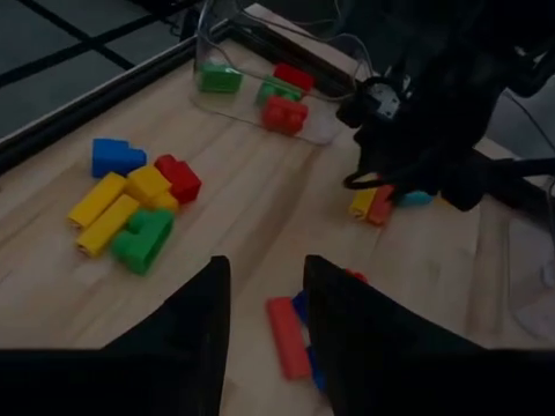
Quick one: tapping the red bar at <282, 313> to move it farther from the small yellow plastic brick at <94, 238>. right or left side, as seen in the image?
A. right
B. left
B.
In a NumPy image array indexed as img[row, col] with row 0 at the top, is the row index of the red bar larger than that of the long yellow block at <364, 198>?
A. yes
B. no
A.
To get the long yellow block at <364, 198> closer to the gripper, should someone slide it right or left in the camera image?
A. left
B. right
A.
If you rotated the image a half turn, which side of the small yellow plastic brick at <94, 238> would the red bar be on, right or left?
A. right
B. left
B.
